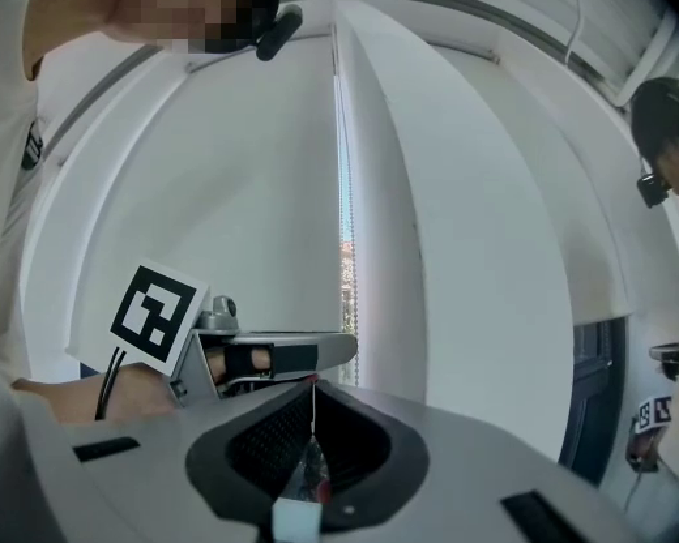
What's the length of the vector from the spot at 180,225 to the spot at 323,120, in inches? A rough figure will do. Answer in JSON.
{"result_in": 15}

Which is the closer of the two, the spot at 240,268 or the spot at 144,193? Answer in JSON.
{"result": "spot at 240,268"}

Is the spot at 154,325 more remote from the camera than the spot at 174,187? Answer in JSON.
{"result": false}

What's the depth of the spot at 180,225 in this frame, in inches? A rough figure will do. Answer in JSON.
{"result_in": 12}

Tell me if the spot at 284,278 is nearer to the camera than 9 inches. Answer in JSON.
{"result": false}

